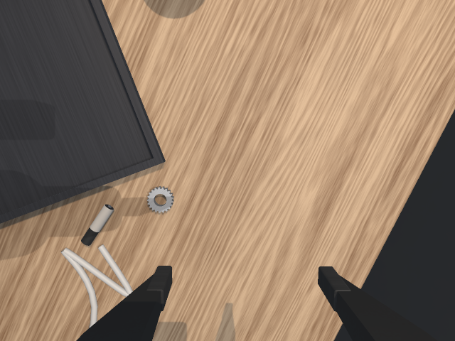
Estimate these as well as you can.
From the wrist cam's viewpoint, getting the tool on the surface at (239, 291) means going down.
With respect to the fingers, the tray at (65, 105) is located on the left.
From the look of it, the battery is 33.4 cm from the camera.
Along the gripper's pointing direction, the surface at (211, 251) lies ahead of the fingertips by 20.2 cm.
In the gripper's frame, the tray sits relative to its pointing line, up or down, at 8.2 cm up.
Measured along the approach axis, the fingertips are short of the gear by 19.3 cm.
